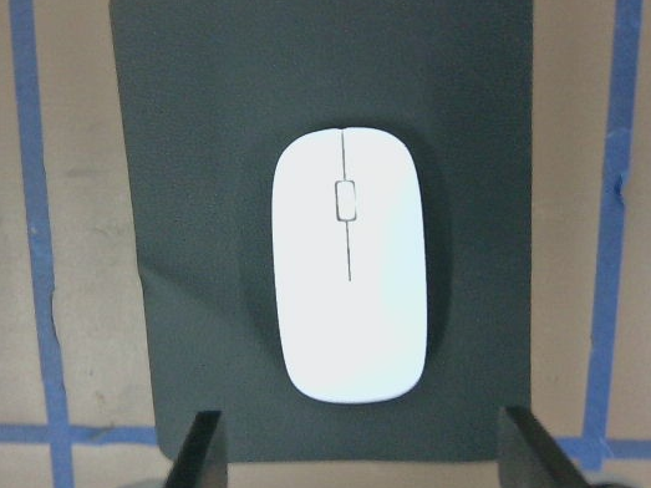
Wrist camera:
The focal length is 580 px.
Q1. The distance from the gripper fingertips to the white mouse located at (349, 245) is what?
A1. 78 millimetres

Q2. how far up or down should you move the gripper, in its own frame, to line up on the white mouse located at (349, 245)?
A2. up by 42 millimetres

